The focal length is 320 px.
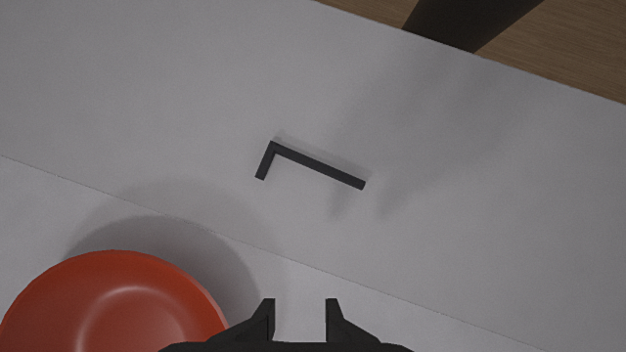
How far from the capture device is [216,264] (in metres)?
0.246

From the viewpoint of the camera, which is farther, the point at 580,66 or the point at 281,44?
the point at 580,66

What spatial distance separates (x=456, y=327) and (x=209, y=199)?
21.3 cm

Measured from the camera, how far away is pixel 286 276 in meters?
0.247

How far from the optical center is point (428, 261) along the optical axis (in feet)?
0.816

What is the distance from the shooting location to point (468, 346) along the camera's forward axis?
0.248 m

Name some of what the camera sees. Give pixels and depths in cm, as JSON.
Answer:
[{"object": "hex key", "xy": [306, 162], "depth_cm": 24.1}]

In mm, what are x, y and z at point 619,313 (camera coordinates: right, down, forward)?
(238, 107, 251)

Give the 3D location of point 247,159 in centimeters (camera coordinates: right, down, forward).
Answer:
(-5.0, -1.2, 24.7)

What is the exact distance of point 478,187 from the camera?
25.0cm

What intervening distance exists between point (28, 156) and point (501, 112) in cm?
36.4

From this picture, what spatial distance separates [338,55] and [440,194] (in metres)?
0.133

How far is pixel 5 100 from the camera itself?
24.5cm

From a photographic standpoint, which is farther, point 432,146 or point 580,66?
point 580,66

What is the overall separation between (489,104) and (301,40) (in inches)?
6.04

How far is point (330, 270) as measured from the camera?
0.813 ft

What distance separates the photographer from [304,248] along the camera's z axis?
248 mm
